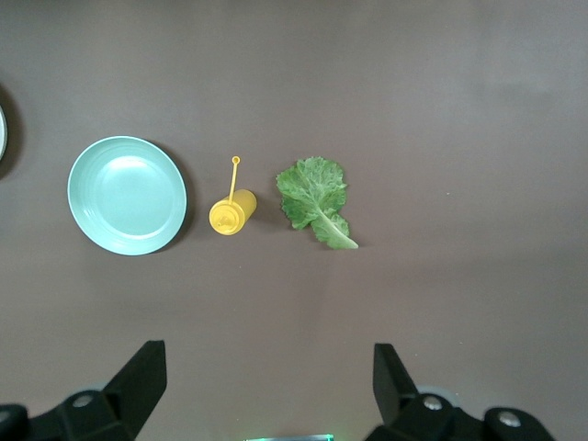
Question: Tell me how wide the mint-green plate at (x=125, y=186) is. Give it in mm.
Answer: Somewhere near 197 mm.

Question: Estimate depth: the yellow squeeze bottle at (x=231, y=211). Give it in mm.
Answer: Close to 462 mm.

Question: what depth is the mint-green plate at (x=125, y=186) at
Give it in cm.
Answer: 60.3 cm or so.

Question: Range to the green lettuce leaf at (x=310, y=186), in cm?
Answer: The depth is 58.9 cm.

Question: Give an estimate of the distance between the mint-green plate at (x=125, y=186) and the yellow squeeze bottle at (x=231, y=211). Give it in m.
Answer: Just about 0.256 m.

